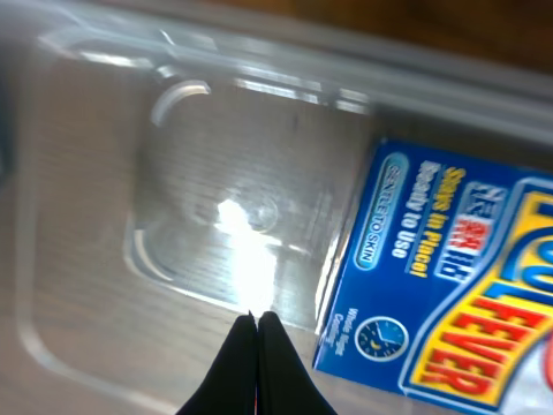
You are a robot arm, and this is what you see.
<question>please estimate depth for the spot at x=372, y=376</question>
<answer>16 cm.</answer>
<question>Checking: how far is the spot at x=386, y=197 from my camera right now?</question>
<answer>13 cm.</answer>
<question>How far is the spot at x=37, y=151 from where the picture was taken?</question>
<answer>18 cm.</answer>
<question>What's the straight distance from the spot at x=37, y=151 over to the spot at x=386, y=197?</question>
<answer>17 cm.</answer>
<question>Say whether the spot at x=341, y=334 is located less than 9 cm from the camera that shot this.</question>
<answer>No.</answer>
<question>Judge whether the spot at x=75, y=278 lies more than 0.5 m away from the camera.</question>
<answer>No.</answer>
